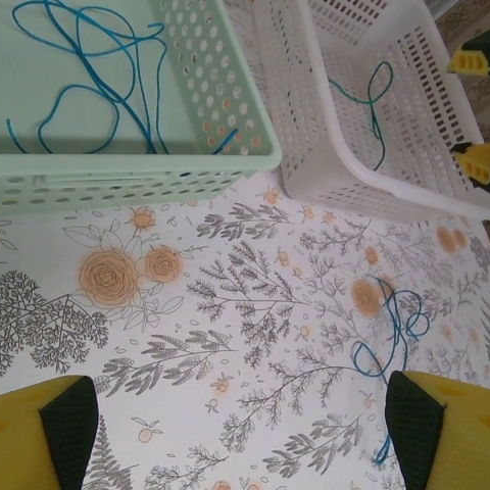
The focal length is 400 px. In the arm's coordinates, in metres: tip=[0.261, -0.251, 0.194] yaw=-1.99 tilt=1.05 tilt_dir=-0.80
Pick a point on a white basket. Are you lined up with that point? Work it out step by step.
White basket: pixel (315, 41)
Where the gripper would land, going straight down: (71, 427)
Offset right in the picture ≈ 0.119 m
Offset up in the picture ≈ 0.289 m
Picture right, in the arm's axes = (cos(yaw), sin(yaw)) = (cos(-1.99), sin(-1.99)) = (-0.407, -0.913)
Picture up, in the arm's axes = (-sin(yaw), cos(yaw)) = (0.913, -0.407)
Move = offset right × picture right + offset up × picture up = 0.119 × (-0.407, -0.913) + 0.289 × (0.913, -0.407) = (0.215, -0.226) m
Goal = tip + move = (0.261, -0.251) + (0.215, -0.226) = (0.476, -0.477) m
Distance to move = √(0.215² + (-0.226)²) = 0.312 m
Lined up (within 0.02 m)? 0.312 ≥ 0.02, so no
